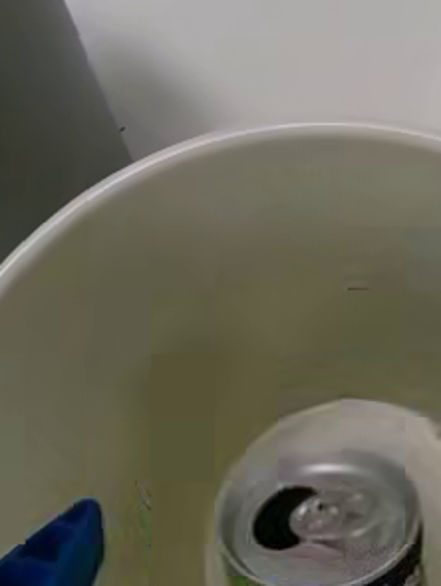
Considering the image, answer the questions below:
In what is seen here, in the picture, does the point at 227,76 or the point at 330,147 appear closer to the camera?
the point at 330,147

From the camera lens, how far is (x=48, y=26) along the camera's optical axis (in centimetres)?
34.2

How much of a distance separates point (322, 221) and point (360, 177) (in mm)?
26

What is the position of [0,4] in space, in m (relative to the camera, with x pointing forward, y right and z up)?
(0.299, -0.081, 0.107)

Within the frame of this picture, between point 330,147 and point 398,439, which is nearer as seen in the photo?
point 330,147

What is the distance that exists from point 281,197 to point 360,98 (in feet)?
0.855

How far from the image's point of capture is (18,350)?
0.776 ft

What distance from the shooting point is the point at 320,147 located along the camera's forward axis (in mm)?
225

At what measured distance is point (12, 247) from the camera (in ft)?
1.308

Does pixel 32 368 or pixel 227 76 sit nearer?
pixel 32 368

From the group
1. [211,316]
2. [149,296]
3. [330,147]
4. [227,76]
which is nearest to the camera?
[330,147]

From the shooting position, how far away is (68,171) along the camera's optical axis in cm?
39.2

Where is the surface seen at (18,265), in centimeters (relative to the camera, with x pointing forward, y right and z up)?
(22.8, -5.6, 0.8)

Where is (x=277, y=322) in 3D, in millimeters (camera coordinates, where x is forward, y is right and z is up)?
(311, 23, -12)

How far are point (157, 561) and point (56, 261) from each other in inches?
6.11

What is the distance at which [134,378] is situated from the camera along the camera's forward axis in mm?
288

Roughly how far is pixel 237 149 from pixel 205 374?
0.392 feet

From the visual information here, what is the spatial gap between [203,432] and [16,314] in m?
0.137

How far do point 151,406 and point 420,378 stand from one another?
0.393 feet

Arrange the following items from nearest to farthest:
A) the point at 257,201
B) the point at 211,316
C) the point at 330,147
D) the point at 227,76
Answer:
the point at 330,147 → the point at 257,201 → the point at 211,316 → the point at 227,76

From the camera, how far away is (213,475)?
373 mm

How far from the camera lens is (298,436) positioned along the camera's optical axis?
385 millimetres

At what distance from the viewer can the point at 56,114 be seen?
0.365 meters
